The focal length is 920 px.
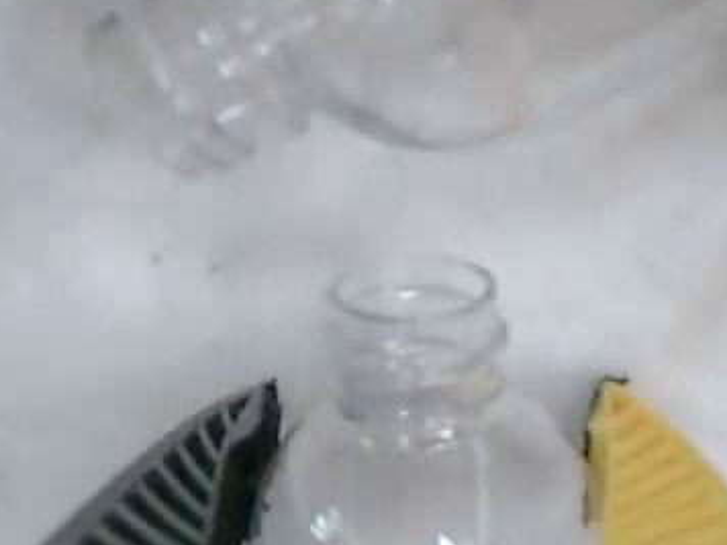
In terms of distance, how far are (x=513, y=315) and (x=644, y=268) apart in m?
0.018

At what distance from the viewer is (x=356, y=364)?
12.5 centimetres

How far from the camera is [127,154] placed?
0.391 feet

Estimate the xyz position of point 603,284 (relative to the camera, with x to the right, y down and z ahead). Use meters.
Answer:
(0.031, 0.002, 0.120)

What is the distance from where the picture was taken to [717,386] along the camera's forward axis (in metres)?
0.124

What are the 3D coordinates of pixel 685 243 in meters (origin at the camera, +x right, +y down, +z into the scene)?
(0.041, -0.004, 0.117)

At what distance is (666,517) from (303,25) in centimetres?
7.0

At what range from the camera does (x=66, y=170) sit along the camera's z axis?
0.395ft

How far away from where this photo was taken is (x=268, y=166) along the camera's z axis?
0.118 m

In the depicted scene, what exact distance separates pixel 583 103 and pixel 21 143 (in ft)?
0.234

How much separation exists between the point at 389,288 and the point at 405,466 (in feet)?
0.077

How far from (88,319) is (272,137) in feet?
0.121

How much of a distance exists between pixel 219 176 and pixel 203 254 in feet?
0.036

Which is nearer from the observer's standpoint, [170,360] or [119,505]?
[119,505]

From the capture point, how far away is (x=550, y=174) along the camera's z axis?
0.378ft

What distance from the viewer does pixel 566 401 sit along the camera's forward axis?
0.126 meters

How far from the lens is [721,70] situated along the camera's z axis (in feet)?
0.357

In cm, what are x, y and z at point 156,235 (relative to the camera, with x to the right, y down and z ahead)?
(-2.7, -0.5, 12.3)

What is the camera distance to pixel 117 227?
123 millimetres
